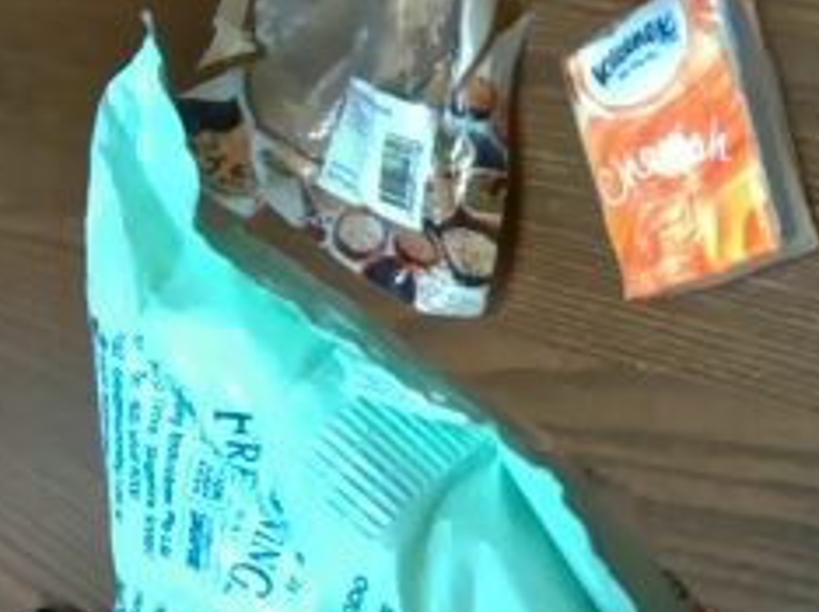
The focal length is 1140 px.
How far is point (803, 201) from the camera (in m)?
0.312
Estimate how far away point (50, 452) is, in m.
0.565
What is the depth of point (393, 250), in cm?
37.9
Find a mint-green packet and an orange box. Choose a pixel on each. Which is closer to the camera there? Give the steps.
Mint-green packet: pixel (274, 592), depth ≈ 10.2 cm
Orange box: pixel (694, 138), depth ≈ 30.7 cm
Comparison: 10.2 < 30.7
Closer to the camera: mint-green packet
